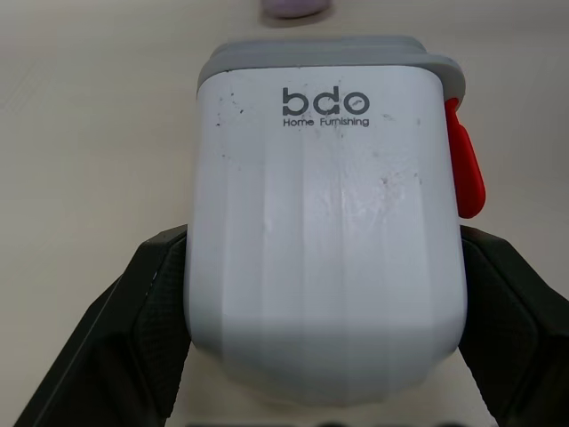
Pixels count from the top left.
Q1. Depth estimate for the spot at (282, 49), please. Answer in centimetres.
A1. The camera is 8.2 centimetres from the spot at (282, 49).

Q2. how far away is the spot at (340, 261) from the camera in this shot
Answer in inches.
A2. Estimated at 2.6 inches.

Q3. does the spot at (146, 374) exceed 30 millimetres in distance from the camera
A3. yes

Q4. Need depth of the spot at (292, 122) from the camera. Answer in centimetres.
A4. The spot at (292, 122) sits about 7.7 centimetres away.

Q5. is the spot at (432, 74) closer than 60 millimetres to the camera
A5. no

